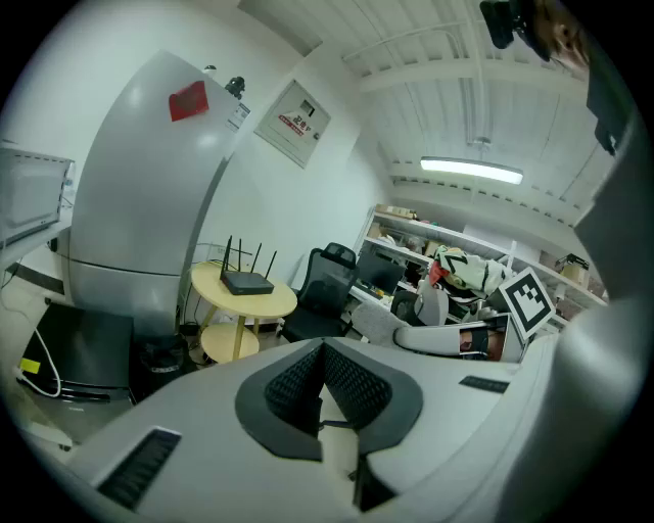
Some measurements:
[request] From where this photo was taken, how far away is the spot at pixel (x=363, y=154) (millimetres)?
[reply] 1948 millimetres
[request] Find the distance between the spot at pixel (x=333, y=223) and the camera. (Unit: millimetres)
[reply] 1990 millimetres
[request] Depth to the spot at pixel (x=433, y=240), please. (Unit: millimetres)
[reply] 2361 millimetres
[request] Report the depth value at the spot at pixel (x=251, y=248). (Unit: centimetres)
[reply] 112.7 centimetres
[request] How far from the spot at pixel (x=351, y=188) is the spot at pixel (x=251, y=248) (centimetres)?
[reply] 156.0 centimetres
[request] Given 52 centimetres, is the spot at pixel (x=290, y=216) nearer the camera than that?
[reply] no
